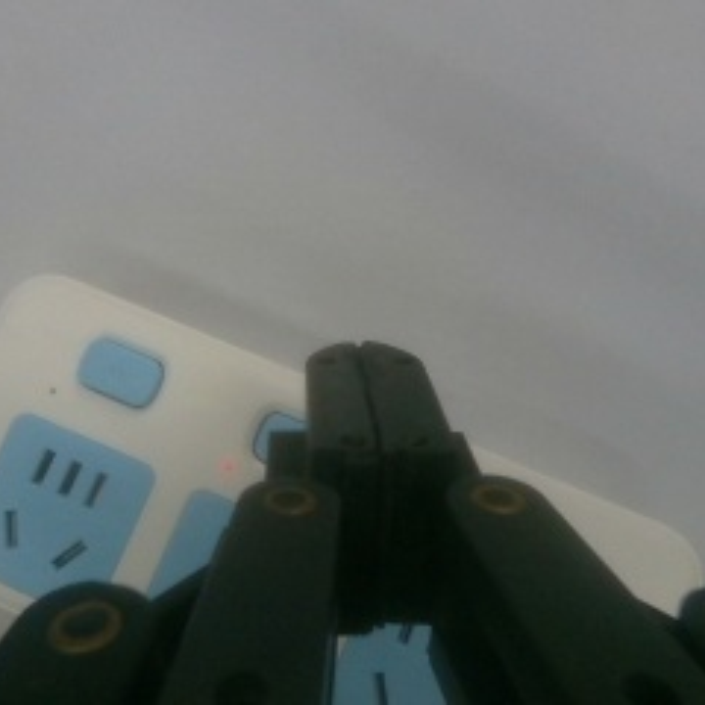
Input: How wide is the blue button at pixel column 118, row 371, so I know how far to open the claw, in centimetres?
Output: 1.2 centimetres
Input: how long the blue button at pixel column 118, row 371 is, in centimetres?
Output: 1.8 centimetres
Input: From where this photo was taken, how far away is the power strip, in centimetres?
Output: 13.8 centimetres
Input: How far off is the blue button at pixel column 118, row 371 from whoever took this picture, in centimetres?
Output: 14.1 centimetres
